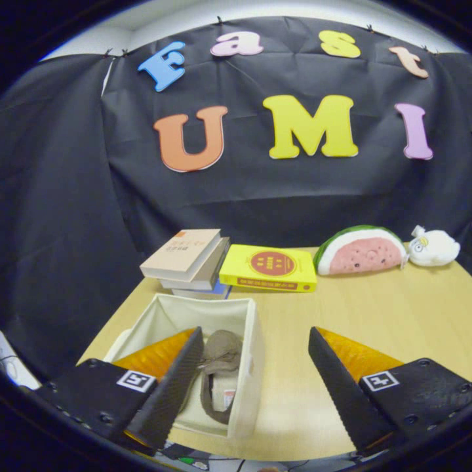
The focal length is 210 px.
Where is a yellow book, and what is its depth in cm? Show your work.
Position in the image: (268, 267)
Edge pixels: (223, 264), (315, 272)
Span in pixels = sqrt((315 - 223)^2 + (272 - 264)^2) = 92 px
Physical span: about 25.6 cm
Distance = focal length * physical span / span in pixels = 210 * 25.6 / 92 = 58.4 cm
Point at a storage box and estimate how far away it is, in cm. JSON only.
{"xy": [247, 354], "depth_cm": 22.2}
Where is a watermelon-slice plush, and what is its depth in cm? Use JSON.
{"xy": [360, 252], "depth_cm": 55.8}
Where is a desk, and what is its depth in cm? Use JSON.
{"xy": [394, 308], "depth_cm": 43.2}
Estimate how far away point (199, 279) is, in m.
0.517
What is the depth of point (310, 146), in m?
0.734
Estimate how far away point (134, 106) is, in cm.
71.6
